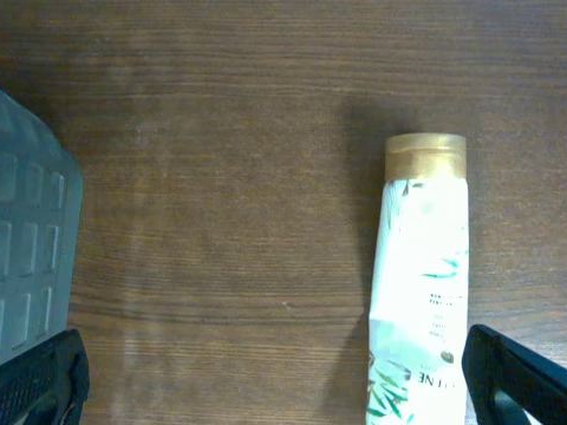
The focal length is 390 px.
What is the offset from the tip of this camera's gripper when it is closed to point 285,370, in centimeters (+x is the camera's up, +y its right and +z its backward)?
(-7.4, 0.4, -16.6)

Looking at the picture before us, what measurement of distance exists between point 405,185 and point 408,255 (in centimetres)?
4.3

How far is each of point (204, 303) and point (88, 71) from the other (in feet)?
0.637

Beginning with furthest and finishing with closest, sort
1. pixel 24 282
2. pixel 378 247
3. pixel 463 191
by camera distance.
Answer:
1. pixel 378 247
2. pixel 463 191
3. pixel 24 282

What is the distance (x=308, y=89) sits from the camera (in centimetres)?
27.8

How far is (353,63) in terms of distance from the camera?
279 millimetres

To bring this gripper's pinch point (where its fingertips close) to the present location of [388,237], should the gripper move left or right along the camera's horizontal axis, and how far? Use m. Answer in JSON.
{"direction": "right", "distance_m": 0.069}

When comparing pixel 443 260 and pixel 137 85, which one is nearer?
pixel 443 260

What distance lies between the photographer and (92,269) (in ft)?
0.888

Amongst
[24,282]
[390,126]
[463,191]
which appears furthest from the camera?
[390,126]

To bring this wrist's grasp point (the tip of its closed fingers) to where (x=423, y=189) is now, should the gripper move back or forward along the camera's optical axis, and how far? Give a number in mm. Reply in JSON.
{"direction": "forward", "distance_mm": 138}

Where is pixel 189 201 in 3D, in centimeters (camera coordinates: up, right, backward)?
(0.8, -6.7, -27.3)

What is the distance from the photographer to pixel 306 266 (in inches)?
10.52

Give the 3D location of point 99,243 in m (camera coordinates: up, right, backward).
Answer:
(-0.023, -0.132, -0.272)

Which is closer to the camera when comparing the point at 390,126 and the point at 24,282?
the point at 24,282

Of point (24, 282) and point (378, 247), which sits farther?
point (378, 247)

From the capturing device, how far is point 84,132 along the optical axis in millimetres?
280

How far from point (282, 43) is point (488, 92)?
15.2cm

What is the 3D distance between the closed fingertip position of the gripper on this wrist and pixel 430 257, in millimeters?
170

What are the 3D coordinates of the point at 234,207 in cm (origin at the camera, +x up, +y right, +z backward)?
(0.4, -3.5, -27.2)

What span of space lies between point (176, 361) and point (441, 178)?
212mm

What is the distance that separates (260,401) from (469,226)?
7.38 inches

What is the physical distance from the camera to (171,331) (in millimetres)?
266

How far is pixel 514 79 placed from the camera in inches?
10.81

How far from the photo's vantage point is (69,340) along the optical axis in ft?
0.286

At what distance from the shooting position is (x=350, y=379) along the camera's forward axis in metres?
0.259

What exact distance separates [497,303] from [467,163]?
98 millimetres
